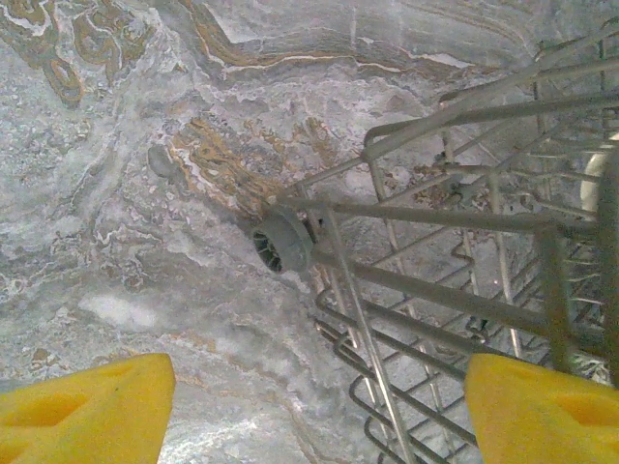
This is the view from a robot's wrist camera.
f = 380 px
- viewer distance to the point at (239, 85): 0.19 metres
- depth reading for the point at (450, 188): 0.29 metres
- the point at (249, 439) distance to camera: 0.22 metres
